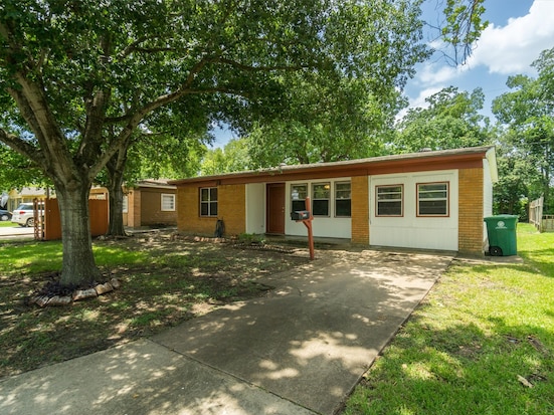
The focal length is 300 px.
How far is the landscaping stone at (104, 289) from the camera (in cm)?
524.6
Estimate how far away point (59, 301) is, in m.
4.676
